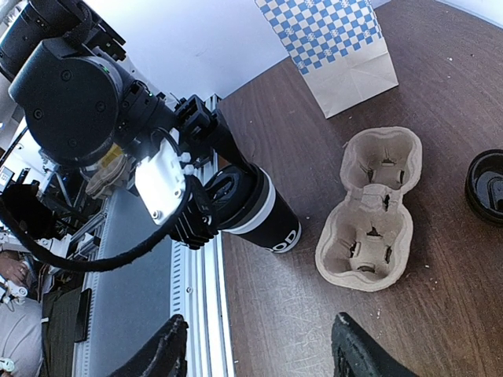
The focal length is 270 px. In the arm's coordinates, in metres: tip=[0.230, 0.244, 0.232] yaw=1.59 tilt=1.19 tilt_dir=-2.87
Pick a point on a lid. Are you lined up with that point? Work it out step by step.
Lid: pixel (484, 178)
Spot straight below the gripper: (368, 348)
Offset right in the picture ≈ 0.189 m
Offset up in the picture ≈ 0.136 m
Picture right, in the arm's axes = (cos(yaw), sin(yaw)) = (cos(1.59), sin(1.59)) = (-0.019, 1.000)
Picture up, in the arm's axes = (-sin(yaw), cos(yaw)) = (-1.000, -0.019)
Move = offset right × picture right + offset up × picture up = 0.189 × (-0.019, 1.000) + 0.136 × (-1.000, -0.019) = (-0.140, 0.186) m
Target = tip + move = (0.230, 0.244) + (-0.140, 0.186) = (0.090, 0.430) m
Distance to move = √((-0.140)² + 0.186²) = 0.233 m
Lined up (within 0.02 m)? 0.233 ≥ 0.02, so no
